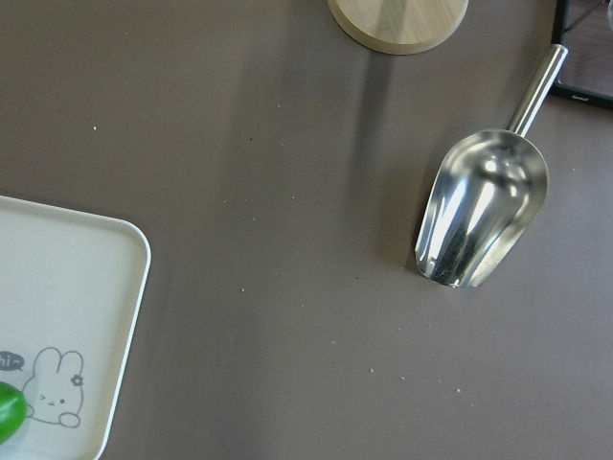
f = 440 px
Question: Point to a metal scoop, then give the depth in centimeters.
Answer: (479, 206), 40.2 centimetres

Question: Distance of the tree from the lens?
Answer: I can't spot any tree.

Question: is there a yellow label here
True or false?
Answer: False.

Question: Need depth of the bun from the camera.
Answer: I'd need a view that shows the bun, and this one doesn't.

